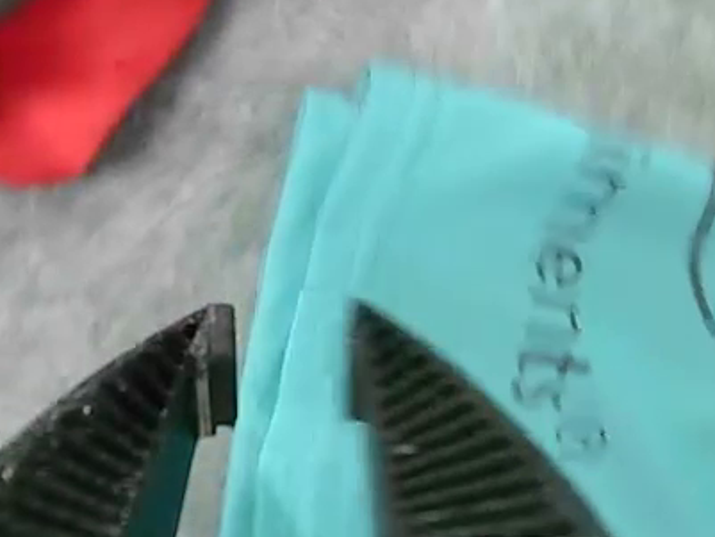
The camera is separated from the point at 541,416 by 8.8 in.
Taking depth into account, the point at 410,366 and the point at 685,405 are 5.4 in apart.
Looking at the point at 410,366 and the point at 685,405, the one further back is the point at 685,405.
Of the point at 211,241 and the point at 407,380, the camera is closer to the point at 407,380.
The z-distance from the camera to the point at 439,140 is 8.4 in.
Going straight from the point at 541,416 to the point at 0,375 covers 5.5 in.
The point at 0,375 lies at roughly 7.9 in from the camera.
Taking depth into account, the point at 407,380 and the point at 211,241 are 4.2 in apart.
